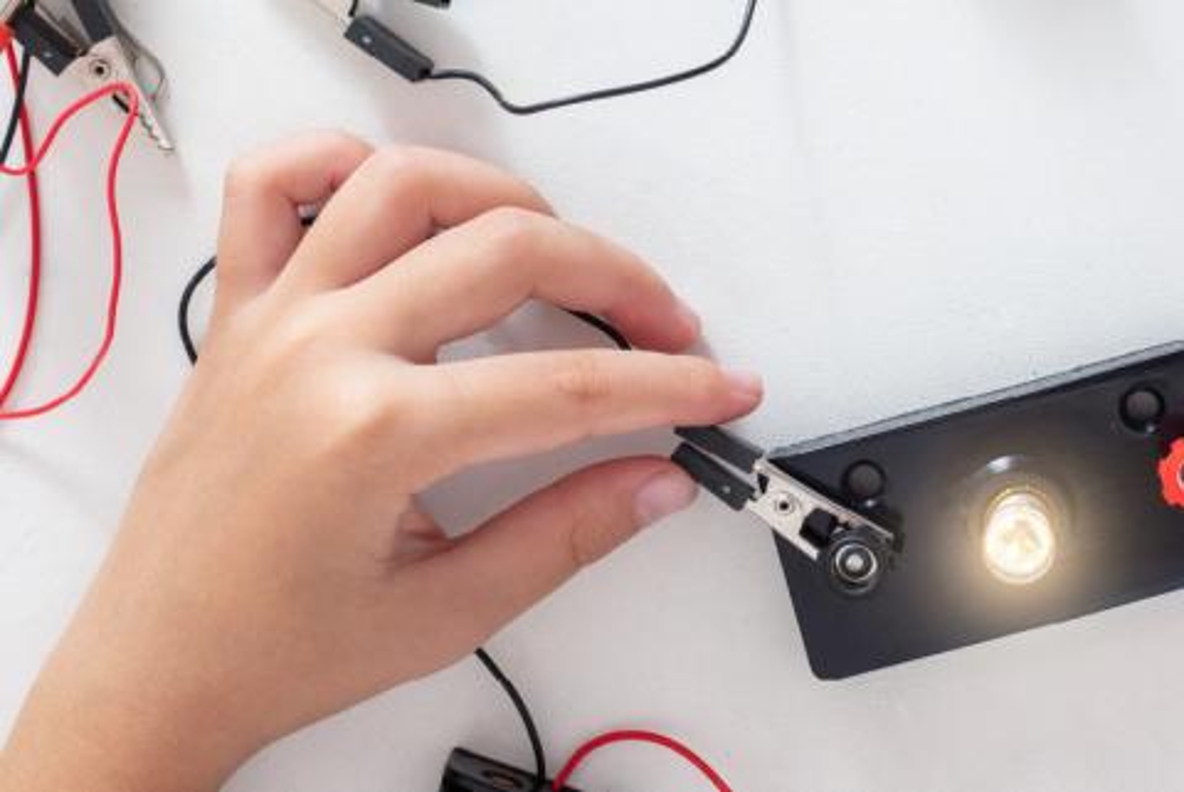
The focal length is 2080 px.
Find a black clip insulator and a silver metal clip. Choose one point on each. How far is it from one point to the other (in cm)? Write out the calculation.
Black clip insulator: at (723, 445), depth: about 39.2 cm
Silver metal clip: at (119, 70), depth: about 40.7 cm
Gap across the image: about 13.8 cm
Depth gap = 40.7 - 39.2 = 1.5 cm
Total distance = sqrt(gap across the image^2 + depth gap^2) = sqrt(13.8^2 + 1.5^2) = 13.9 cm
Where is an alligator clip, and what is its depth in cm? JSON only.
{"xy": [790, 507], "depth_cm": 39.2}
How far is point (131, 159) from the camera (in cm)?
41.8
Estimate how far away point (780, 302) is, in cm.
40.5
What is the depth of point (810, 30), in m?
0.40
